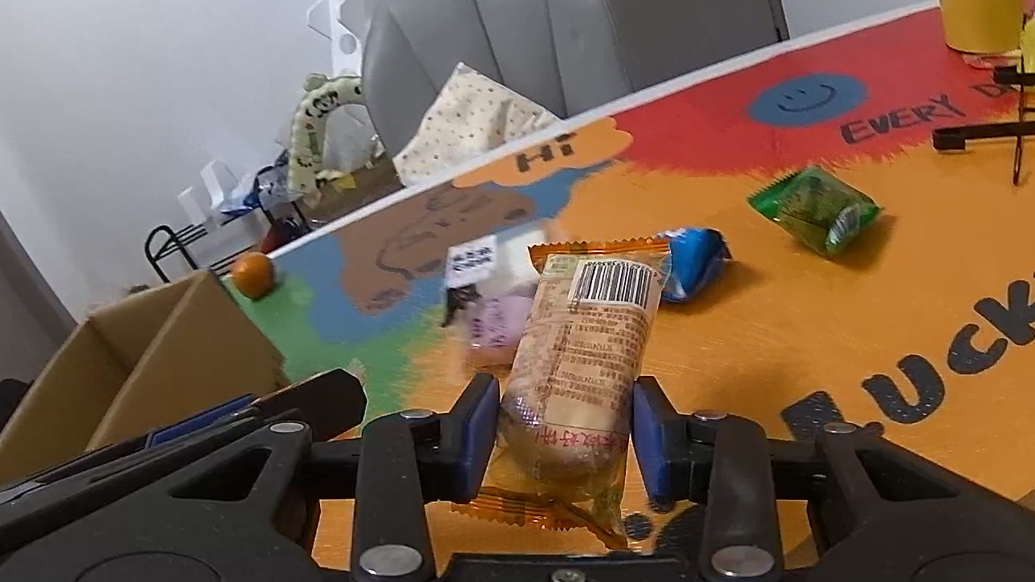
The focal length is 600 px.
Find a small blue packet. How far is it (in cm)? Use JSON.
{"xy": [700, 253], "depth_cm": 27.2}
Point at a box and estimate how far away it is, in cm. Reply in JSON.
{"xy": [165, 354], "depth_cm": 24.4}
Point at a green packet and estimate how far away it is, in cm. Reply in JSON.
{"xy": [825, 213], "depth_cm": 26.5}
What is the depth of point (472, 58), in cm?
104.0
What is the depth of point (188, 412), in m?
0.245
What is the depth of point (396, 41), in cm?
101.0
